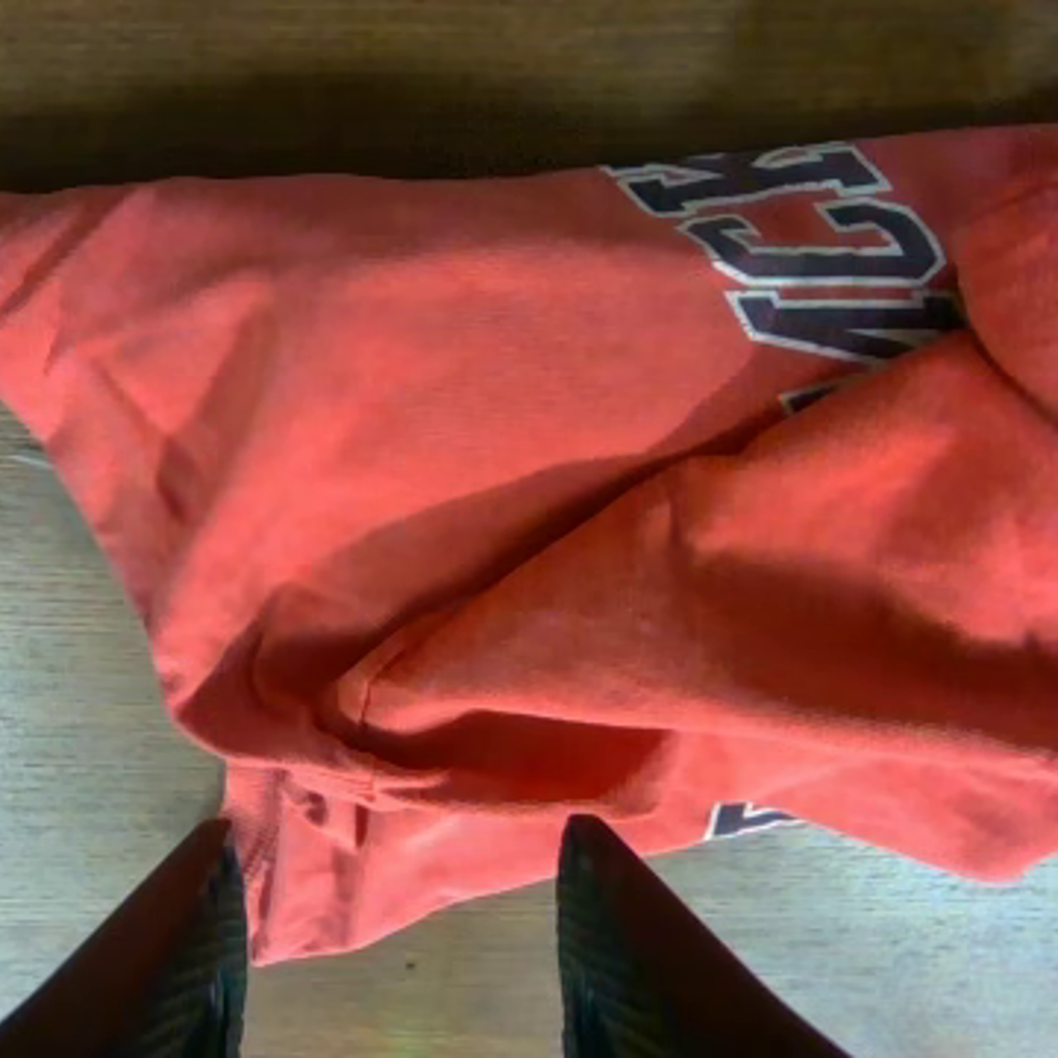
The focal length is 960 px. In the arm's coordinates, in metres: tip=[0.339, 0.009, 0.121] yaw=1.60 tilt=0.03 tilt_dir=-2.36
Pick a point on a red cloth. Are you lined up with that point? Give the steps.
Red cloth: at (539, 586)
Spot straight below the gripper: (413, 493)
Offset right in the image ≈ 0.025 m
Offset up in the image ≈ -0.015 m
Image right, in the arm's axes = (cos(yaw), sin(yaw)) = (cos(1.60), sin(1.60)) = (-0.029, 1.000)
Image up, in the arm's axes = (-sin(yaw), cos(yaw)) = (-1.000, -0.029)
Move = offset right * image right + offset up * image up = 0.025 * (-0.029, 1.000) + (-0.015) * (-1.000, -0.029) = (0.014, 0.025) m
Target = tip + move = (0.339, 0.009) + (0.014, 0.025) = (0.353, 0.034) m
Length of the move = sqrt(0.014^2 + 0.025^2) = 0.029 m
Lined up (within 0.02 m)? 0.029 >= 0.02, so no
